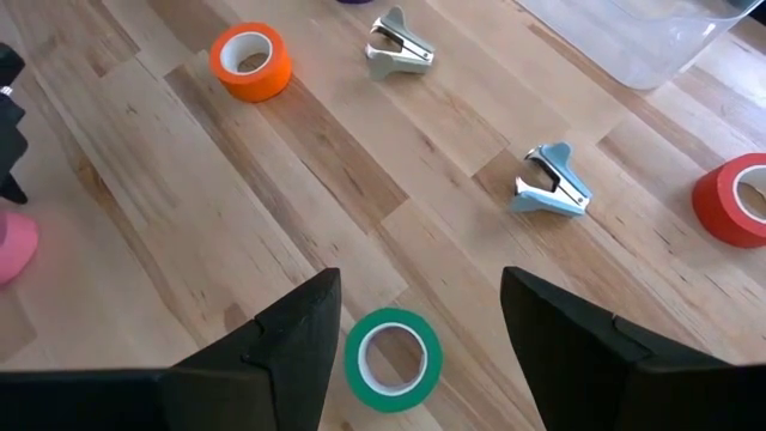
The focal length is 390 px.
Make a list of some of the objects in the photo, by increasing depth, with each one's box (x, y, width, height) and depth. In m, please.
green tape roll: [345, 308, 98, 105]; 0.229 m
orange tape roll: [693, 153, 73, 95]; 0.259 m
blue staple remover: [510, 142, 82, 75]; 0.271 m
gray staple remover: [365, 6, 69, 74]; 0.317 m
clear plastic container: [517, 0, 247, 90]; 0.321 m
orange tape roll: [209, 23, 83, 79]; 0.324 m

